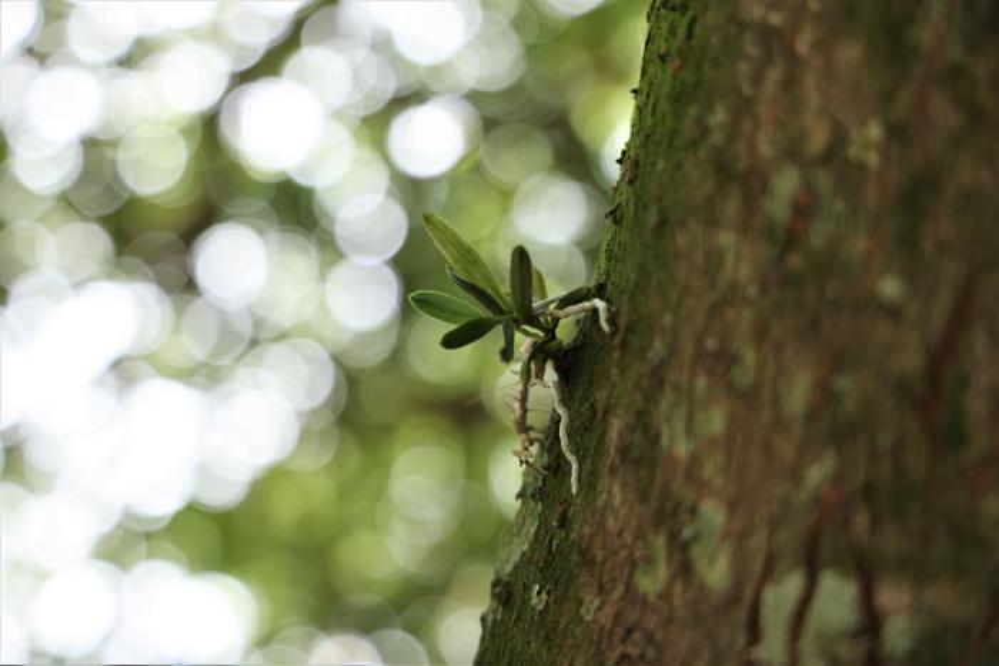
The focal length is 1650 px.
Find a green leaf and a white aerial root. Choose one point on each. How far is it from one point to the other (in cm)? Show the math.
Green leaf: pixel (463, 257), depth ≈ 53.1 cm
White aerial root: pixel (564, 428), depth ≈ 46.3 cm
Offset in the image plane ≈ 5.9 cm
Depth offset = 53.1 - 46.3 = 6.8 cm
Total distance = √(offset in the image plane² + depth offset²) = √(5.9² + 6.8²) = 9.0 cm
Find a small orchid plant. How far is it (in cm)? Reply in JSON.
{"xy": [513, 321], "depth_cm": 49.8}
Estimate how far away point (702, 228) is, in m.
0.416
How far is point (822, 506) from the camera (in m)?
0.389
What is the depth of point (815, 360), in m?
0.393
